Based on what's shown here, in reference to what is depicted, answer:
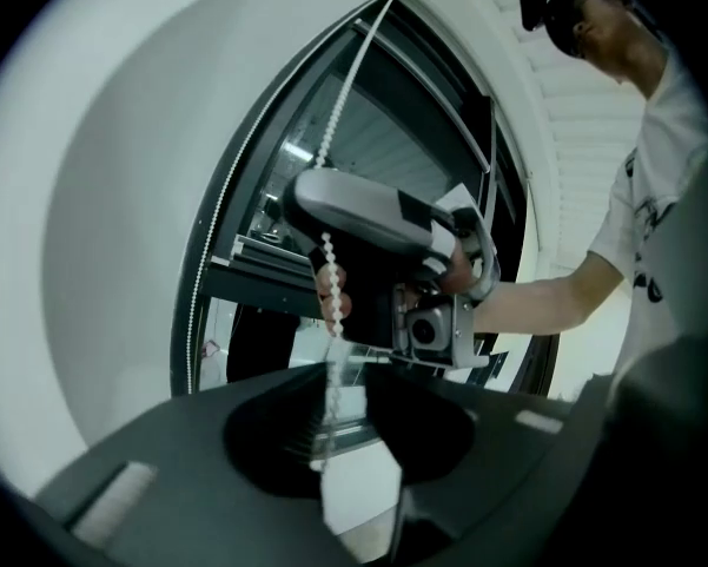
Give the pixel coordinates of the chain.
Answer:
[336,109]

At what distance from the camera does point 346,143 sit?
35.0 centimetres

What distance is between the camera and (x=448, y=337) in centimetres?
10.6

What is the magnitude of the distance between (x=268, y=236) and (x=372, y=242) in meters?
0.29

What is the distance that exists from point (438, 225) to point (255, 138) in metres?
0.34

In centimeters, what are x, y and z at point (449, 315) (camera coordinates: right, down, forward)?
(6.2, 2.1, 10.8)

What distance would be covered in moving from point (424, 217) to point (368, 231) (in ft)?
0.11

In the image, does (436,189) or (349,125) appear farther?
(436,189)

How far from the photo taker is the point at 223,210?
0.779 ft

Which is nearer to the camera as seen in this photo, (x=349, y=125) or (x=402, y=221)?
(x=402, y=221)

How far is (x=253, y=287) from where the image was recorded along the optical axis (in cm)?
30.0

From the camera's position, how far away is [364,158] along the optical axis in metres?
0.38

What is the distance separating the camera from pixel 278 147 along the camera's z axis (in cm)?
26.7

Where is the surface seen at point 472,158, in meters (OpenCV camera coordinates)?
(0.512, -0.530, 0.583)

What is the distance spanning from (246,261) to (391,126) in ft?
1.70

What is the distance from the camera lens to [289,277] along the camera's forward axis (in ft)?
1.07

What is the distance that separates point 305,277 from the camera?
345 millimetres

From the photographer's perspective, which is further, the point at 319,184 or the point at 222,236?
the point at 222,236
